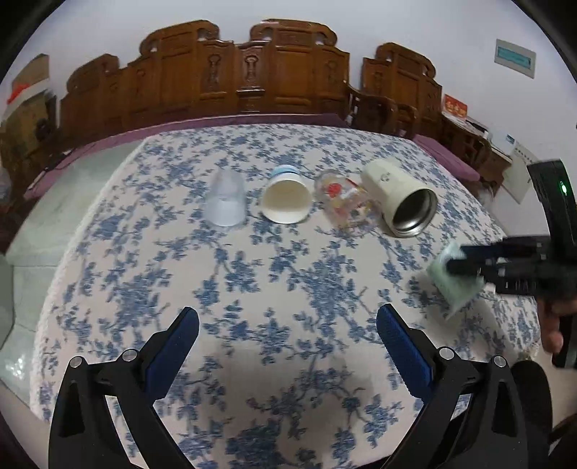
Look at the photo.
What is the Euclidean distance between point (141,115) and point (378,135)? Report lengths in m. Format: JSON
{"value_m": 1.376}
What is the Euclidean distance between point (266,77) and point (179,96)? Report lengths in m. Format: JSON
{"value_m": 0.541}
What is the Euclidean distance between point (234,61) and point (327,71)? Report lengths in m. Format: JSON
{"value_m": 0.565}
In this image, is point (179,96) over 0.6 metres away from the camera? Format: JSON
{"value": true}
